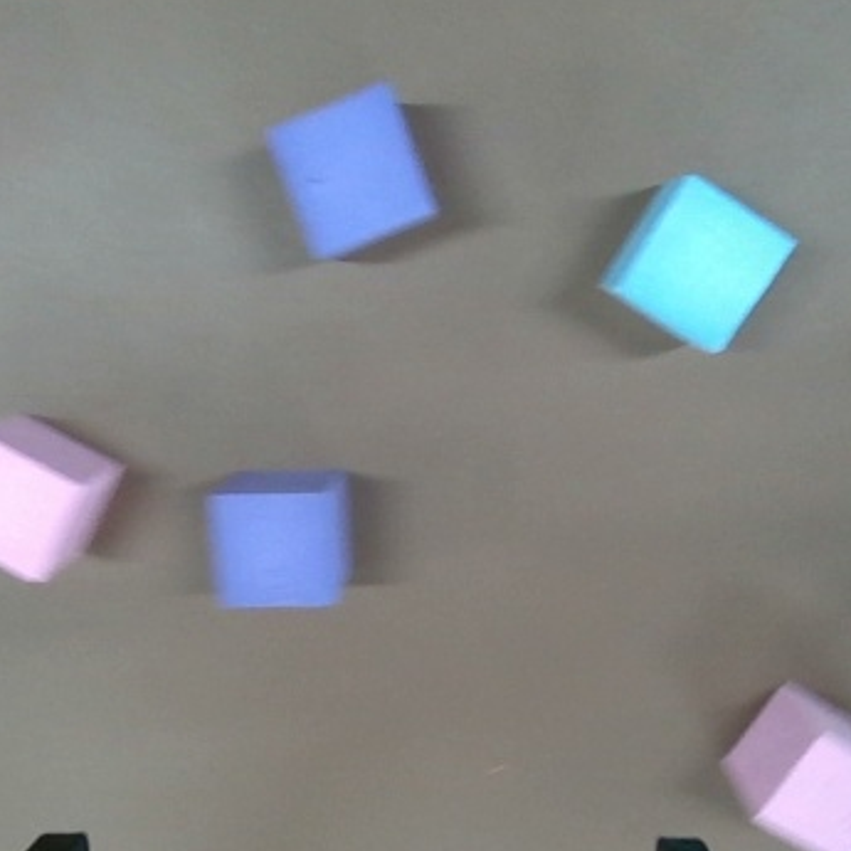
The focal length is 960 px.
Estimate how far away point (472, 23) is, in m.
0.472
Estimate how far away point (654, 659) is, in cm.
56.0
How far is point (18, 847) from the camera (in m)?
0.608
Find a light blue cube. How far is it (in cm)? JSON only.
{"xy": [701, 260], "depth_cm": 44.1}
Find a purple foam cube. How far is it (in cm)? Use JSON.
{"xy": [20, 501], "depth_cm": 48.4}
